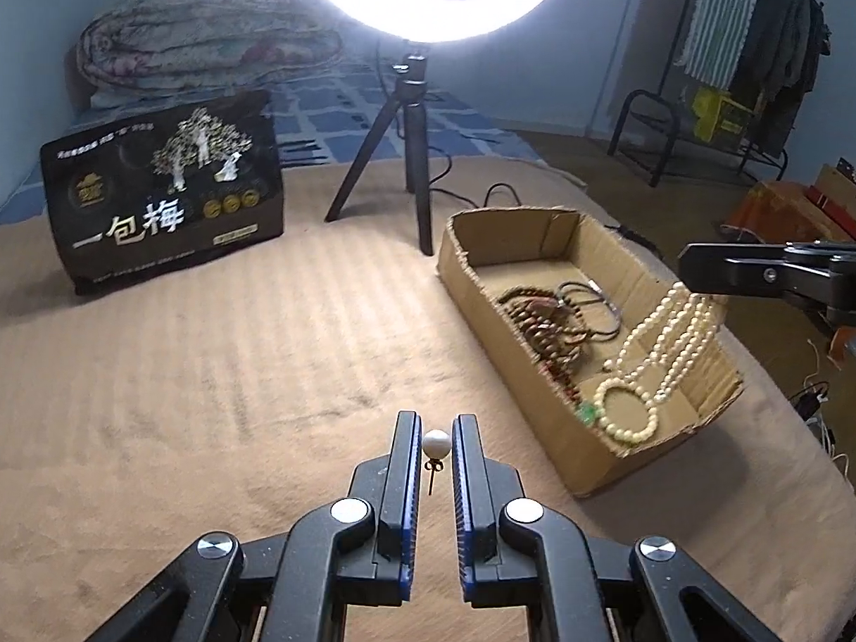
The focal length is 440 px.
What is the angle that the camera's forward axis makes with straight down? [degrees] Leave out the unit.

48

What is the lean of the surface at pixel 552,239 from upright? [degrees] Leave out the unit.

5

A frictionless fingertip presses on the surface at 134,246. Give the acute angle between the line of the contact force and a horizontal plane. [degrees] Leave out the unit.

2

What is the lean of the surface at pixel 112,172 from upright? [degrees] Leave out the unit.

24

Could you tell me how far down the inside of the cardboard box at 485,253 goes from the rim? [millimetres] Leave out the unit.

57

